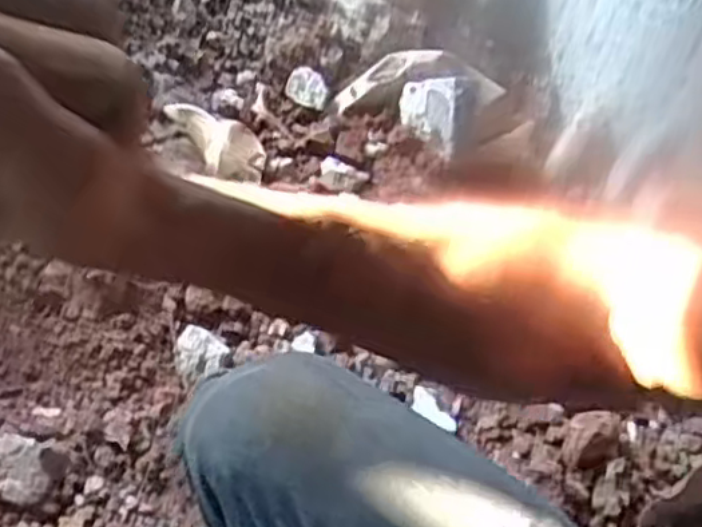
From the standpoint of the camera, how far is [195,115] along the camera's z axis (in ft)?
3.13

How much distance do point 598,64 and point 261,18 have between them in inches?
17.02

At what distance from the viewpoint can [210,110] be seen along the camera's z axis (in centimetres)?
96.0

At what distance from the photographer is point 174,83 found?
0.99 m

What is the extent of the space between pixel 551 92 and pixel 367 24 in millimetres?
269

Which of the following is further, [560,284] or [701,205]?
[701,205]

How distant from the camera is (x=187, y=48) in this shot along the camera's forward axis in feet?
3.32

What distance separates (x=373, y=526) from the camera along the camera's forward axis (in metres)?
0.41

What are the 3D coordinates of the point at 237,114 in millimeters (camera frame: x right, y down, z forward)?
(-132, -173, 988)

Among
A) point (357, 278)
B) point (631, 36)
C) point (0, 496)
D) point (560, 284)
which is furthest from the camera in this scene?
point (631, 36)

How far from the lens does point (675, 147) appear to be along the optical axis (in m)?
1.04

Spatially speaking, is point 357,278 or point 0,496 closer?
point 357,278

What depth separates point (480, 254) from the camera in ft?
3.42

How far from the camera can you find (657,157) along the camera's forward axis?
1.04 meters

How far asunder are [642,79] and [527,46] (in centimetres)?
19.7

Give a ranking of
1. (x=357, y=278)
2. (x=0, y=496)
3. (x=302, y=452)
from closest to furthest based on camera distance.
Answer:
(x=357, y=278) < (x=302, y=452) < (x=0, y=496)

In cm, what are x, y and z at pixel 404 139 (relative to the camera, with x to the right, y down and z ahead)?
(6.4, -14.8, 102.2)

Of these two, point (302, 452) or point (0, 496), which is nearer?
point (302, 452)

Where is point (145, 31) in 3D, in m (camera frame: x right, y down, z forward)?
(-0.240, -0.270, 0.988)

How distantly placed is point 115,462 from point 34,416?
0.286 ft

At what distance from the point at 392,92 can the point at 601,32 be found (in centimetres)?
26.9

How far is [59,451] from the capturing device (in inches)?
28.26

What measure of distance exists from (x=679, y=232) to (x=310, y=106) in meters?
0.51
